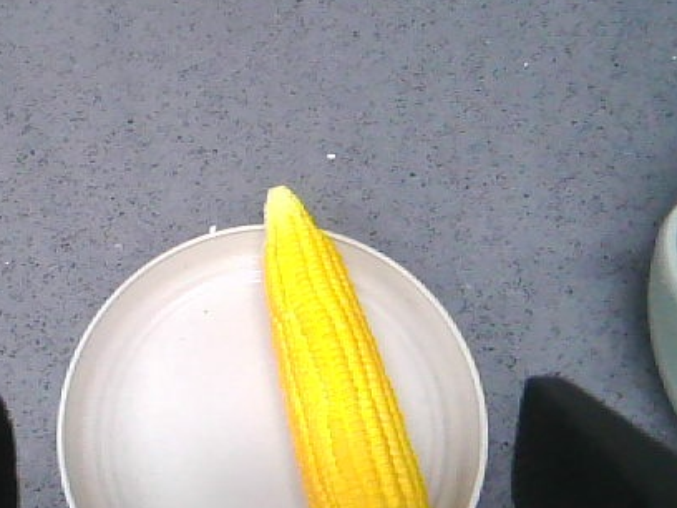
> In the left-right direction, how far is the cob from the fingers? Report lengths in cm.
4.5 cm to the right
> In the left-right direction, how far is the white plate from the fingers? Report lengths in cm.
3.5 cm to the left
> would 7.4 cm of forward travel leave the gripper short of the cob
yes
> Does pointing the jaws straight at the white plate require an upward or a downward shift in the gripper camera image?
down
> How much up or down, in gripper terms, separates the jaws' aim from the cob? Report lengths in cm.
14.8 cm down
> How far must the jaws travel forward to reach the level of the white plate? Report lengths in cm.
about 21.4 cm
